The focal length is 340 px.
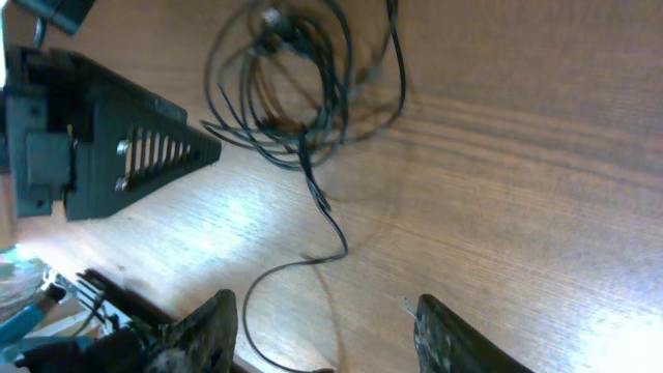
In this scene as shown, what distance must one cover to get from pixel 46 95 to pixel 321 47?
194 millimetres

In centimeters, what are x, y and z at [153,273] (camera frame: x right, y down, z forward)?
(-25.3, 12.6, 48.4)

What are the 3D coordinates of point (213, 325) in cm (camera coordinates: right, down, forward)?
(-2.6, 3.2, 7.7)

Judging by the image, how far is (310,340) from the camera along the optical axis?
1.145 feet

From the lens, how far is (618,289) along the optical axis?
8.13 inches

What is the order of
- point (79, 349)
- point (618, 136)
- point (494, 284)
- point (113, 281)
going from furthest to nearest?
point (113, 281) > point (79, 349) > point (494, 284) > point (618, 136)

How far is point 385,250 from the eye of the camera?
0.28 metres

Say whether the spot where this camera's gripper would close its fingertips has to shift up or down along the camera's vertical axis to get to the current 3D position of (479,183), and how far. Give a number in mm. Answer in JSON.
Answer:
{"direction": "up", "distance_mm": 36}

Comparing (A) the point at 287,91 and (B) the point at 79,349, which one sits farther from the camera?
(B) the point at 79,349

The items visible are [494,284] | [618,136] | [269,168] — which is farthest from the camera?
[269,168]

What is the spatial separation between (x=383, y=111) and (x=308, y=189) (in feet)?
0.33

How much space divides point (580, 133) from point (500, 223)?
0.07m

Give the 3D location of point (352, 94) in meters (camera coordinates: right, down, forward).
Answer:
(0.020, -0.074, 0.275)

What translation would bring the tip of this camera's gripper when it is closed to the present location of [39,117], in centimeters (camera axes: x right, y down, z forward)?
(-12.6, -6.5, 5.0)

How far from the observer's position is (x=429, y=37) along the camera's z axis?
9.31 inches

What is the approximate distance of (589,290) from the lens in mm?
214

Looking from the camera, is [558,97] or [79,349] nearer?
[558,97]

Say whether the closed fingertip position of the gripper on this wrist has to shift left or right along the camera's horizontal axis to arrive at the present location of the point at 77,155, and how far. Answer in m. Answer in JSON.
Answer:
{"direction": "left", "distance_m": 0.118}

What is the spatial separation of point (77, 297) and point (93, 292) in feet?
0.25

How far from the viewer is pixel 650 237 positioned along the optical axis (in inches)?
7.66

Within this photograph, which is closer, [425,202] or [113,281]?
[425,202]

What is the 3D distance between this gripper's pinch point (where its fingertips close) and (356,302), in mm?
228

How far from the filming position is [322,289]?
1.075ft

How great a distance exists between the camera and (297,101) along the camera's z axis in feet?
0.99

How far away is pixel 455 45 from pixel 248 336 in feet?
1.22

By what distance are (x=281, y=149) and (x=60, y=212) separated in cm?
54.4

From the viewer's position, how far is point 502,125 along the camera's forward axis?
0.22 meters
